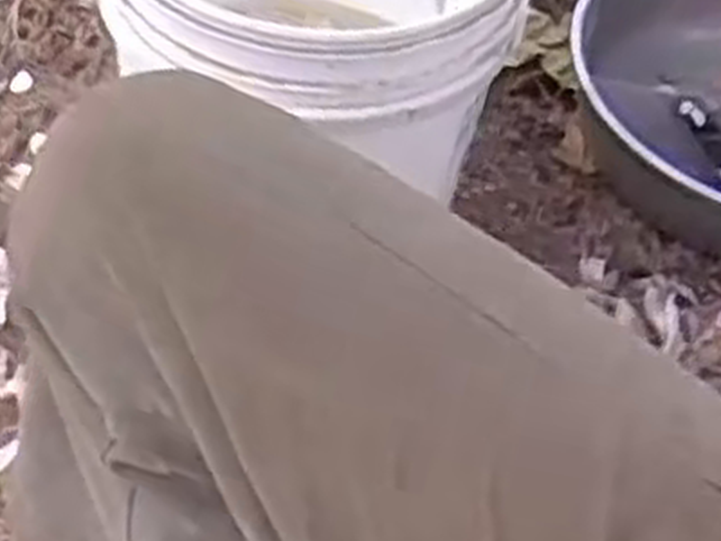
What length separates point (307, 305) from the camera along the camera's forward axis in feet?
1.49

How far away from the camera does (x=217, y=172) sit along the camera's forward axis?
46.5 centimetres

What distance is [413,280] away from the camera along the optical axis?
46.0 centimetres

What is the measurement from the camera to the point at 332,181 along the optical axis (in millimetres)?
472

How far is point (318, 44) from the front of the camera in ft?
2.53

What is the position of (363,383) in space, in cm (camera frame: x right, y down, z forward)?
(0.0, 3.9, 45.3)

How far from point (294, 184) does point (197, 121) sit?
0.161ft

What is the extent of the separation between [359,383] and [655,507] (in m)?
0.11

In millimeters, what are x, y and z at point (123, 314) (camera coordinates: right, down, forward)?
(-89, 16, 468)

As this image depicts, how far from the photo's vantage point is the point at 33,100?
4.074ft

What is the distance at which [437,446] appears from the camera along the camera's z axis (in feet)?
1.48

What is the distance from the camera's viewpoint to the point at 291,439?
1.484 ft

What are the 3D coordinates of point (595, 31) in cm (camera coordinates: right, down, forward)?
(21.8, -22.6, 122.1)

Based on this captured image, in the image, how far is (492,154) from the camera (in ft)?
4.12

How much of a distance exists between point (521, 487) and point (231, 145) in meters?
0.16
